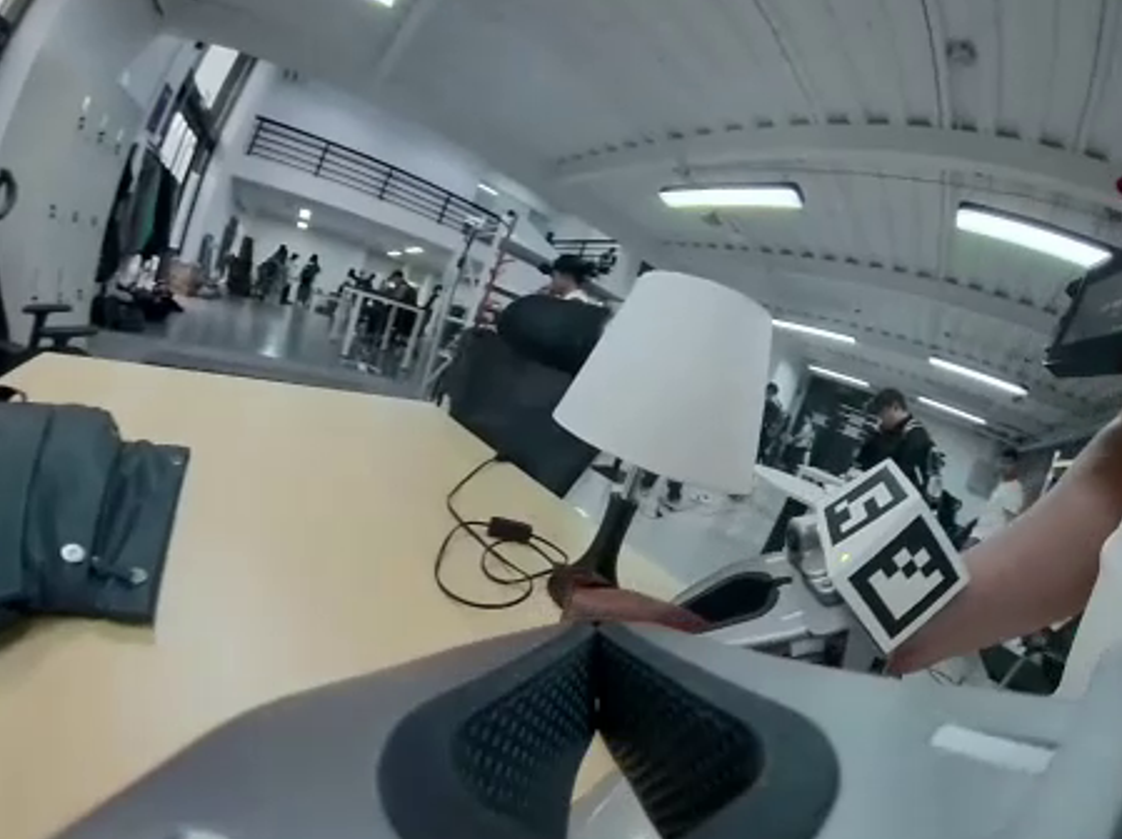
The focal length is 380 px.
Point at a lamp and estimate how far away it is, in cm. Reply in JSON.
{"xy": [668, 395], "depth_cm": 31.3}
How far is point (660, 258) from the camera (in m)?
4.558
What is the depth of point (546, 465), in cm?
84.3
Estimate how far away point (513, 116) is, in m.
2.745
